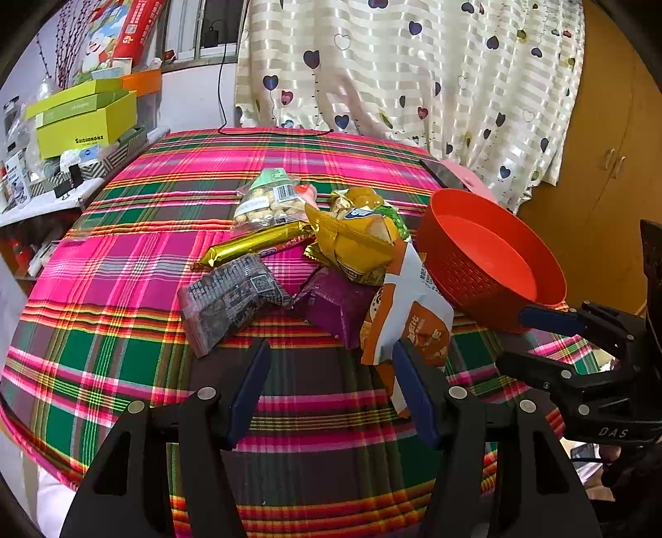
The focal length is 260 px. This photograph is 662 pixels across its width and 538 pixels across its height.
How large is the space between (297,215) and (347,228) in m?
0.092

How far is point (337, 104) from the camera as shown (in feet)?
2.015

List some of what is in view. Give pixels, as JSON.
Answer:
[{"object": "plaid table", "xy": [104, 323]}]

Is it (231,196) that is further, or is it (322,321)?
(231,196)

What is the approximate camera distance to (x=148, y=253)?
21.9 cm

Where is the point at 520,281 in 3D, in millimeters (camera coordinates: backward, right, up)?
(-280, 265, -5)

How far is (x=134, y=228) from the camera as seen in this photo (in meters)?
0.240

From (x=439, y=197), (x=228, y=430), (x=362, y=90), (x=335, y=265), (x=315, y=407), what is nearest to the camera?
(x=228, y=430)

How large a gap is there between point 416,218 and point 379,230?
20.8 centimetres

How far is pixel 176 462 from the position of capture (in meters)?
0.106

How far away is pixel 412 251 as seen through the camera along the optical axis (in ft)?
0.538

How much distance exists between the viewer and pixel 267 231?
0.232m

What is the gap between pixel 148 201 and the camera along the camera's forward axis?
282 millimetres

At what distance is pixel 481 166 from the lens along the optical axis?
0.809 metres

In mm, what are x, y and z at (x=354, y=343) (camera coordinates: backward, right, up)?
(-178, 18, -47)

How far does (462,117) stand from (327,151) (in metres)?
0.588

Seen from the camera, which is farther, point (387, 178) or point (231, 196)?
point (387, 178)

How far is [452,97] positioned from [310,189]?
75.0cm
